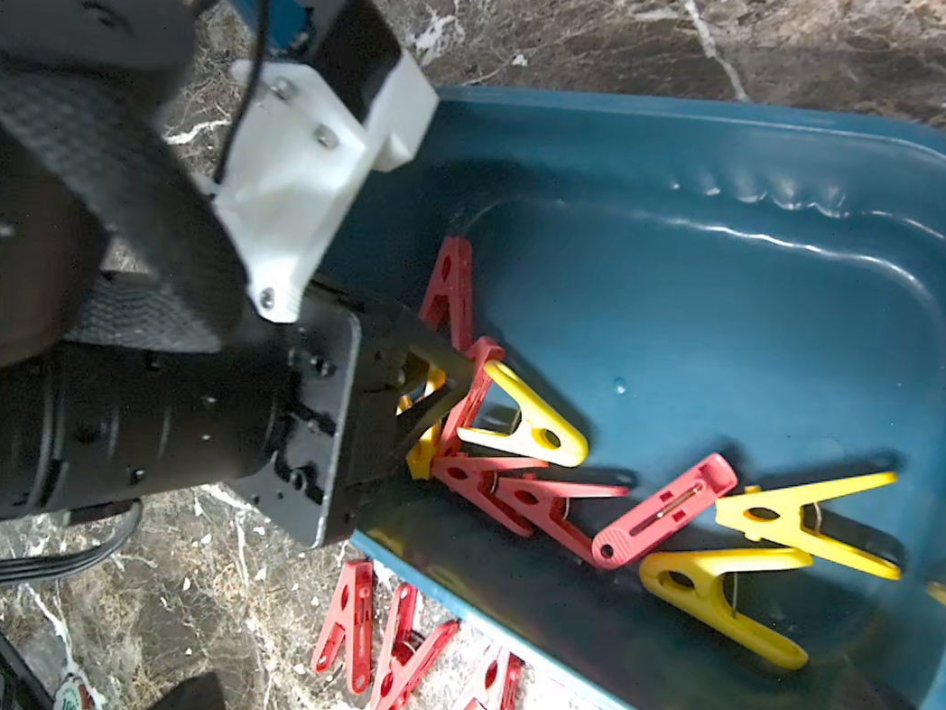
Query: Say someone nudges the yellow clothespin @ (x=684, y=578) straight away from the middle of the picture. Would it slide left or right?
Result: Right
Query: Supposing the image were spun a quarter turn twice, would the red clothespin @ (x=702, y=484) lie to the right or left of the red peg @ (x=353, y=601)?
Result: Left
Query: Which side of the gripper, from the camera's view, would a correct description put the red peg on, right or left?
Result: Left
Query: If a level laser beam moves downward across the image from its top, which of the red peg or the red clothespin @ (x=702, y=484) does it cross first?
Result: The red clothespin
